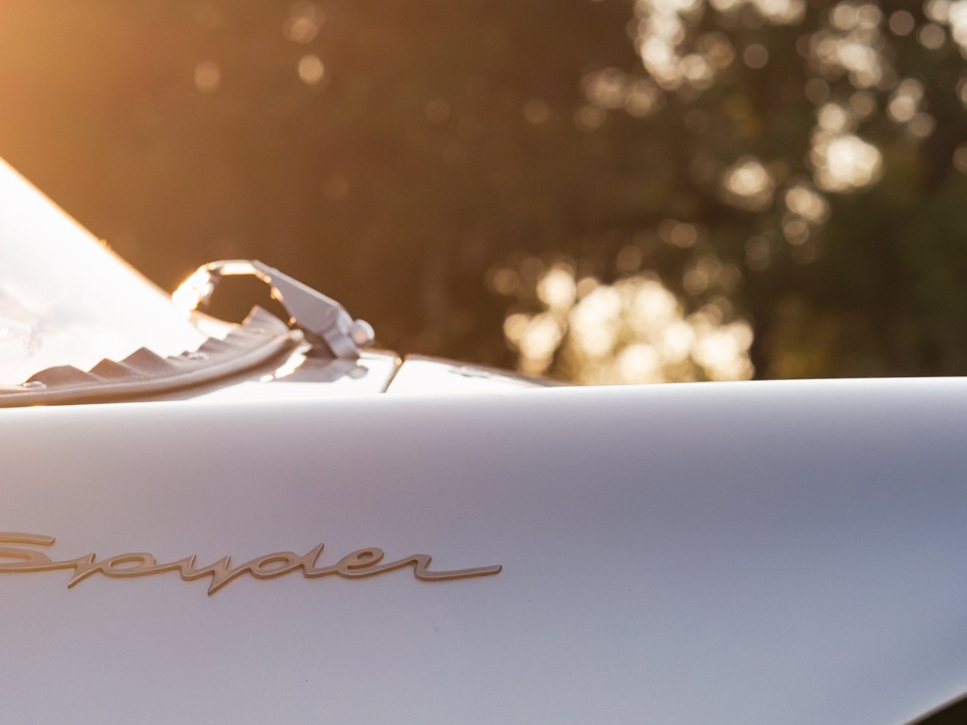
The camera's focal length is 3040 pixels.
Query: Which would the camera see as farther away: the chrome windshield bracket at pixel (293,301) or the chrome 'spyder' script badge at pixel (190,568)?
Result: The farther one is the chrome windshield bracket.
